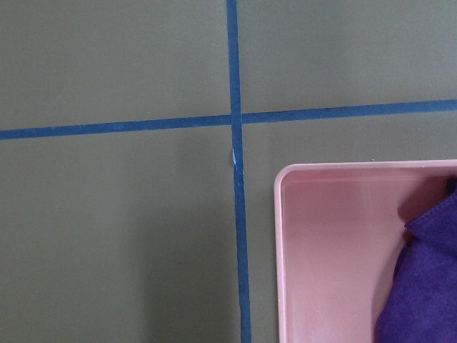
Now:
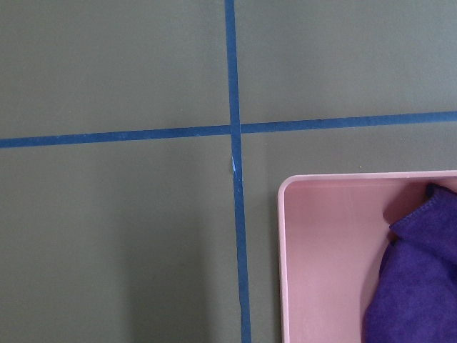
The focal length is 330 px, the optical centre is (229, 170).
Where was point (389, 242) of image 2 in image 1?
[405, 243]
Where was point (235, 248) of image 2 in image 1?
[235, 246]
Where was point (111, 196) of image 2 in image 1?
[106, 189]
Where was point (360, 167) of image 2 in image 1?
[372, 160]
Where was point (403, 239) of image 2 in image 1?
[420, 240]
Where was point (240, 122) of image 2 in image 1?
[242, 112]
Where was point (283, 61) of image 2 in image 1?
[287, 46]
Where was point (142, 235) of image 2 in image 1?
[137, 231]
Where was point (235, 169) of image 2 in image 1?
[235, 162]
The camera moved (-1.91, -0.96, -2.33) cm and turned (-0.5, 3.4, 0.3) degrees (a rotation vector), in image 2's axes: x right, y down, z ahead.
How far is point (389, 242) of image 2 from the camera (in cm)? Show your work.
Same point in image 1: (405, 243)
Lens distortion: small
Without the rotation = (405, 243) rotated by (0.5, -3.4, -0.3) degrees = (381, 237)
Shift in x = 381 - 389 = -8 px, too small to triangulate
Depth ≈ 33.4 cm
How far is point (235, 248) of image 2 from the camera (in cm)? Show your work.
Same point in image 1: (235, 246)
Lens distortion: small
Without the rotation = (235, 246) rotated by (0.5, -3.4, -0.3) degrees = (216, 243)
Shift in x = 216 - 235 = -19 px
Pixels from centre = 216 - 229 = -13 px
Depth = (focal length · move right - pixels from centre · move ahead) / shift = (330 · (-1.91) - (-13) · (-2.33)) / (-19) = (-630.3 - 30.29) / (-19) = -660.59 / (-19) = 34.8 cm
